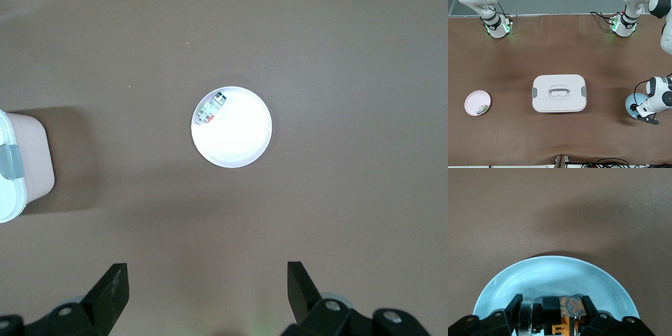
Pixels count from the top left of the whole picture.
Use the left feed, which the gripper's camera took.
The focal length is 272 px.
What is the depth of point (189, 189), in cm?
66.3
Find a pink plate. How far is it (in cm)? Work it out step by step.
Location: (234, 133)
Opposite edges: (190, 127), (271, 127)
Apparent span = 271 - 190 = 81 px
True span ≈ 18.7 cm
Distance from the camera = focal length × true span / apparent span = 272 × 18.7 / 81 = 62.8 cm
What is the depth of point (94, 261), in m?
0.704
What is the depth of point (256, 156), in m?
0.633
